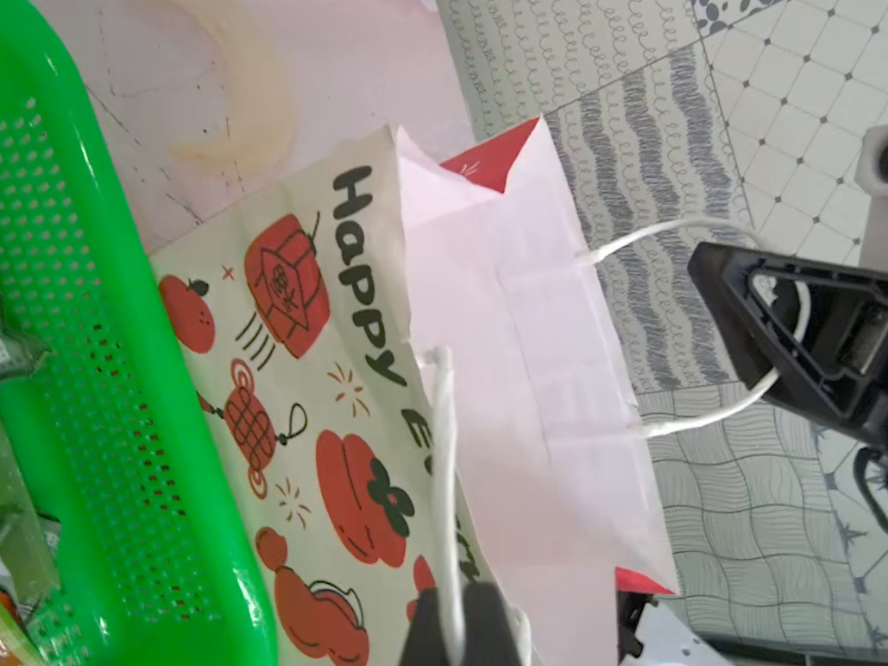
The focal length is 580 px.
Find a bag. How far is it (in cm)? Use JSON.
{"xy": [388, 258], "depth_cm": 16.8}
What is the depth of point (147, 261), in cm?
27.0
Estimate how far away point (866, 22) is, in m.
0.536
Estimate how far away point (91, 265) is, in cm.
26.8
